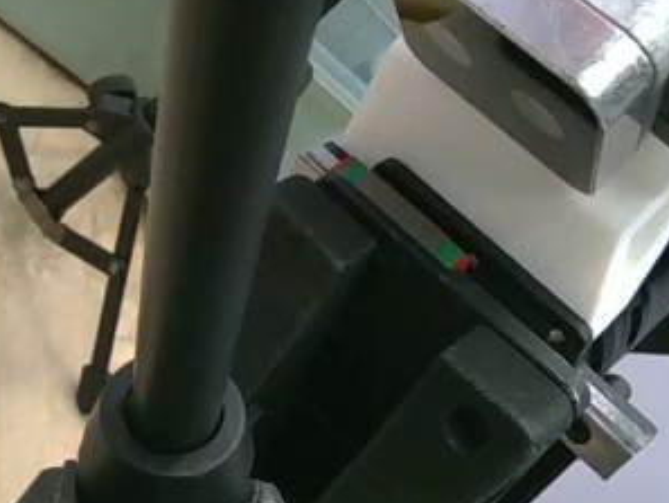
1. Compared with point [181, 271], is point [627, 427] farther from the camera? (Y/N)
Y
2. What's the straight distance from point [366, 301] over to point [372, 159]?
3 centimeters
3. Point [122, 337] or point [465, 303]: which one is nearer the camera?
point [465, 303]
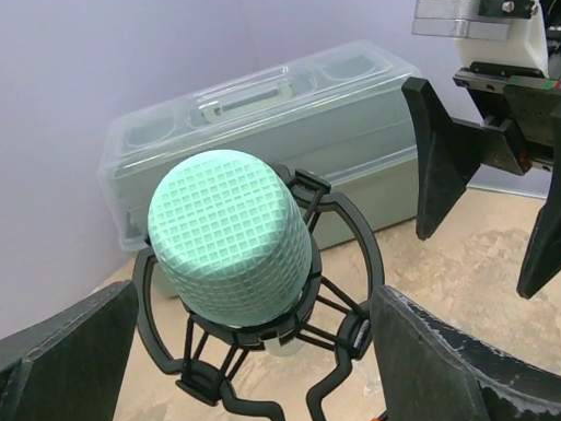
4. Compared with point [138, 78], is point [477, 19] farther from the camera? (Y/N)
N
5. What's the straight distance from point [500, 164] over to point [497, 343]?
23 centimeters
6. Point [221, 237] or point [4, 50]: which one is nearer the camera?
point [221, 237]
